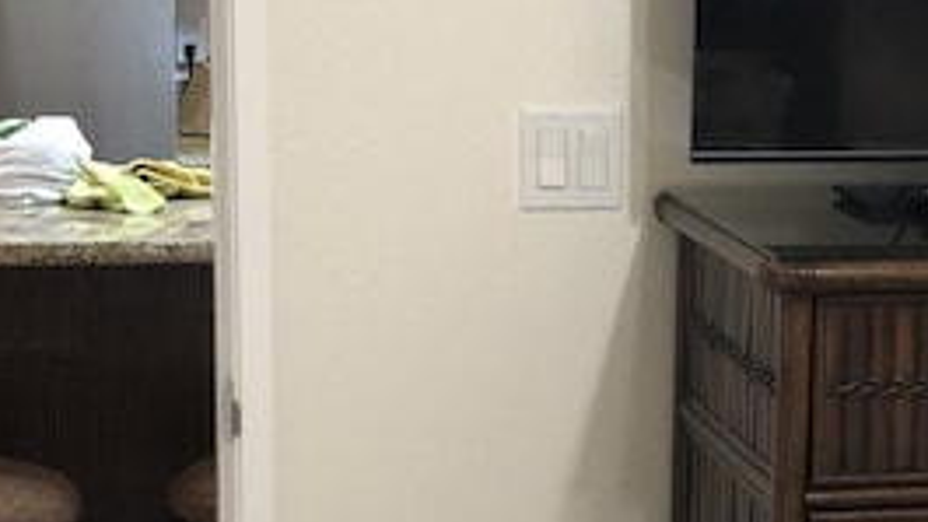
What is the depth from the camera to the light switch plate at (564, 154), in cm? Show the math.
Opposite edges: (517, 160), (624, 160)
True span across the line of sight ~ 11.8 cm
Span in pixels = 624 - 517 = 107 px
Focal length ~ 2490 px
Depth = focal length * true span / span in pixels = 2490 * 11.8 / 107 = 274.6 cm
